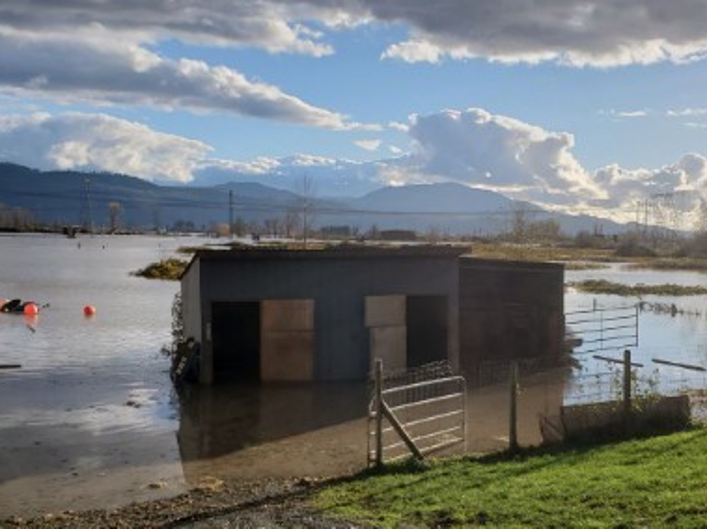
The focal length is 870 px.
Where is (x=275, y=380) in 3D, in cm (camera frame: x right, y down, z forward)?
(-213, 318, 2398)

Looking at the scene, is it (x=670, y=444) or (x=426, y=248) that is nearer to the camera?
(x=670, y=444)

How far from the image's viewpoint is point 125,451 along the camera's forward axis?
54.7 feet

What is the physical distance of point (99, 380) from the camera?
82.6 feet

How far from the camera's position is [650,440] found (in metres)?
13.8

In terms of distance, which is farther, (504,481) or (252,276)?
(252,276)

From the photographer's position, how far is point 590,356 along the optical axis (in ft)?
98.6

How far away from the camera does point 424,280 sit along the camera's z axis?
25113 millimetres

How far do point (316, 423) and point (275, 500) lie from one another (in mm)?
6871

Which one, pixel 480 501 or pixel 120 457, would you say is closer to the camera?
pixel 480 501

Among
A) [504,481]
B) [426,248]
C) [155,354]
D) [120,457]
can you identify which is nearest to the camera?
[504,481]

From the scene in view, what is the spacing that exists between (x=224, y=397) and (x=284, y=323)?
2.96 m

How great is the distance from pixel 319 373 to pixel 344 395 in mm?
2104

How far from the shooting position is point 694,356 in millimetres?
29526

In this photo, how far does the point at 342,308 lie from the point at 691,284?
55.0 metres

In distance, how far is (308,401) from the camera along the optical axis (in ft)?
70.4

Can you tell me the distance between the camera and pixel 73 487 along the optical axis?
561 inches

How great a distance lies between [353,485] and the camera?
1239 centimetres

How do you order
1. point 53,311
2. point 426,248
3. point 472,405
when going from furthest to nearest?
point 53,311 > point 426,248 > point 472,405

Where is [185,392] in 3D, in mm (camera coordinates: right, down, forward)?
(-4308, 3290, 22753)

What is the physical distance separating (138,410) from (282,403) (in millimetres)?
3338

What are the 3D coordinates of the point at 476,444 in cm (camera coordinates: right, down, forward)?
(231, 338, 1630)

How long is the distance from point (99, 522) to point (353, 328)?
13208mm
